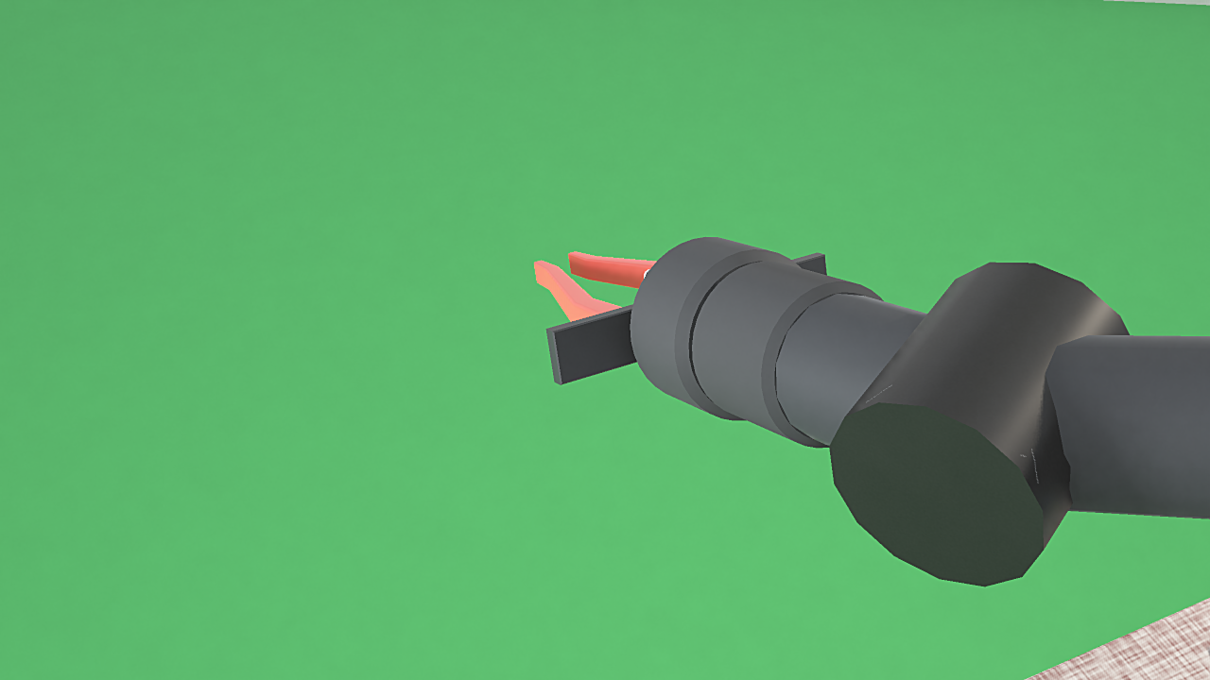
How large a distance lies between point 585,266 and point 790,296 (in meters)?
0.18

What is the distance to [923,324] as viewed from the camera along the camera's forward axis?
0.44 m

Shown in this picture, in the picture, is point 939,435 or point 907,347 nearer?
point 939,435

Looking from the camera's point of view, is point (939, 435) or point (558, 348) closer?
point (939, 435)

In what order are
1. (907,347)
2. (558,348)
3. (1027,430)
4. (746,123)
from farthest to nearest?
(746,123) → (558,348) → (907,347) → (1027,430)

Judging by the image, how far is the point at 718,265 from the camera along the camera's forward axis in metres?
0.53

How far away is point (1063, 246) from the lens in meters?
2.69

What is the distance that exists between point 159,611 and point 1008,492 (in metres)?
1.91

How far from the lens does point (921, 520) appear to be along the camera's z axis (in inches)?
16.59

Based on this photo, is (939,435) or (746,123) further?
(746,123)

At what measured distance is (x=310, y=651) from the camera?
2088 millimetres

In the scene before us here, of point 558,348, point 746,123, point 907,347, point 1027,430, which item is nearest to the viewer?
point 1027,430

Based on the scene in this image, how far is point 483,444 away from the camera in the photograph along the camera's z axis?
2.36 metres

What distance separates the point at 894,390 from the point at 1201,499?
81mm

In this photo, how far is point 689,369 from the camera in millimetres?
526

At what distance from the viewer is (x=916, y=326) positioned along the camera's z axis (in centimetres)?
44.7

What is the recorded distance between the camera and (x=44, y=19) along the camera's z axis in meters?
3.24

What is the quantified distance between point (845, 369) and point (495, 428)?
6.394ft

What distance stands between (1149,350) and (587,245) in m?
2.31

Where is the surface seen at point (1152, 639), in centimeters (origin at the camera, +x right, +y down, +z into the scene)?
(34.2, 18.8, 96.8)

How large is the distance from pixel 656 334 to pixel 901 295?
83.47 inches

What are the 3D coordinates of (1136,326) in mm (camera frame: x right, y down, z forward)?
(872, -22, 2540)

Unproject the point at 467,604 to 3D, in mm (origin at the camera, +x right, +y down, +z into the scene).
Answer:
(-190, 366, 2142)
